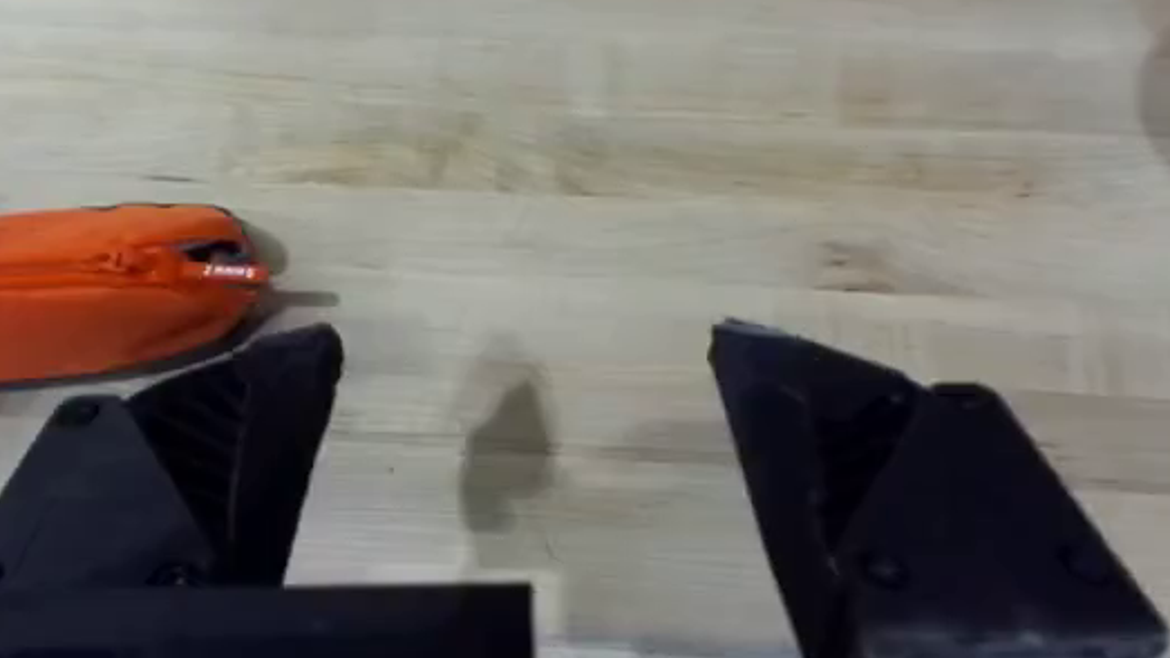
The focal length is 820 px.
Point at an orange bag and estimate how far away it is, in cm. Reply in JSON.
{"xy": [50, 296], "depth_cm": 35.0}
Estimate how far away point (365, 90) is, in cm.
45.8
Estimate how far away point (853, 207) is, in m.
0.426
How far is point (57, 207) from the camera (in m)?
0.452
